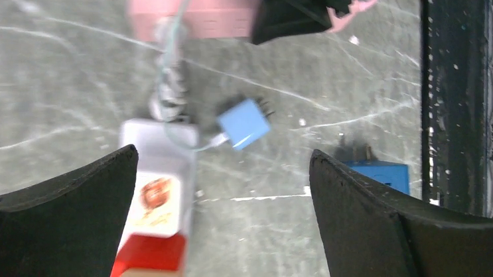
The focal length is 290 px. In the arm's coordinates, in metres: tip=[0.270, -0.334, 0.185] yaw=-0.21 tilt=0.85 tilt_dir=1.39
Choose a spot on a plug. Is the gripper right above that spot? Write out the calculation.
Plug: pixel (243, 122)
Going straight down, the gripper lands at: (234, 131)
Error right in the picture ≈ 0.008 m
Error up in the picture ≈ 0.009 m
Picture right, in the arm's axes = (cos(yaw), sin(yaw)) = (cos(-0.21), sin(-0.21)) = (0.978, -0.208)
Picture up, in the arm's axes = (-sin(yaw), cos(yaw)) = (0.208, 0.978)
Move = error right × picture right + error up × picture up = 0.008 × (0.978, -0.208) + 0.009 × (0.208, 0.978) = (0.010, 0.007) m
Target = tip + move = (0.270, -0.334) + (0.010, 0.007) = (0.280, -0.327) m
Distance to move = √(0.010² + 0.007²) = 0.012 m
Lined up (within 0.02 m)? 0.012 < 0.02, so yes
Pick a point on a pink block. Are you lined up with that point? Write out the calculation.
Pink block: pixel (219, 15)
Going straight down, the gripper lands at: (234, 131)
Error right in the picture ≈ -0.012 m
Error up in the picture ≈ 0.101 m
Picture right, in the arm's axes = (cos(yaw), sin(yaw)) = (cos(-0.21), sin(-0.21)) = (0.978, -0.208)
Picture up, in the arm's axes = (-sin(yaw), cos(yaw)) = (0.208, 0.978)
Move = error right × picture right + error up × picture up = -0.012 × (0.978, -0.208) + 0.101 × (0.208, 0.978) = (0.009, 0.101) m
Target = tip + move = (0.270, -0.334) + (0.009, 0.101) = (0.279, -0.233) m
Distance to move = √(0.009² + 0.101²) = 0.101 m
Lined up (within 0.02 m)? 0.101 ≥ 0.02, so no
